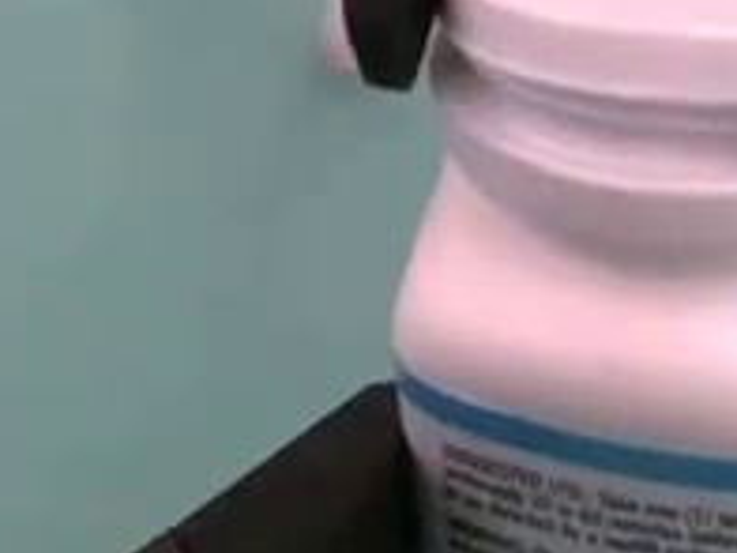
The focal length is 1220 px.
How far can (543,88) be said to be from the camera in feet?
0.273

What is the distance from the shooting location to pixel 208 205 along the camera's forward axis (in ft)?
1.200

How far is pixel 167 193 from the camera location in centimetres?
36.7

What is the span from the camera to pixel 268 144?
0.387 metres

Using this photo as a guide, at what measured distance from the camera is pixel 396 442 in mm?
93

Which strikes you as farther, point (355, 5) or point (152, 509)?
point (152, 509)

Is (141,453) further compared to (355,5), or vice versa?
(141,453)

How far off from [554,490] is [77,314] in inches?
10.12

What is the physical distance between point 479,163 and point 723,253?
0.062ft

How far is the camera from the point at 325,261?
35.3cm

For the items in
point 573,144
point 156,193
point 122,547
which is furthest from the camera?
point 156,193

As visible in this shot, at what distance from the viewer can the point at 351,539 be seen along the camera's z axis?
8.0 cm

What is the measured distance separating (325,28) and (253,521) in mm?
365

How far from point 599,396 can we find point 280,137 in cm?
31.0

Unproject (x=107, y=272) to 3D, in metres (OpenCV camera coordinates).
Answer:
(-0.070, -0.001, 0.344)

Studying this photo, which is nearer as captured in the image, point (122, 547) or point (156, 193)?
point (122, 547)

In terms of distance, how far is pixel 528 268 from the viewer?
0.293 feet

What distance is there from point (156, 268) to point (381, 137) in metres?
0.088

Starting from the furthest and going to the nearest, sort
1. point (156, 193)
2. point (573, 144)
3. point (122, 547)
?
point (156, 193) > point (122, 547) > point (573, 144)

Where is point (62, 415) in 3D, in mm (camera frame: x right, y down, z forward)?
(-73, 33, 309)

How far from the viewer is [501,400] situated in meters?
0.090

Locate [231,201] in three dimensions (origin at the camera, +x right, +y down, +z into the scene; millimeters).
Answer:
(-39, -23, 368)
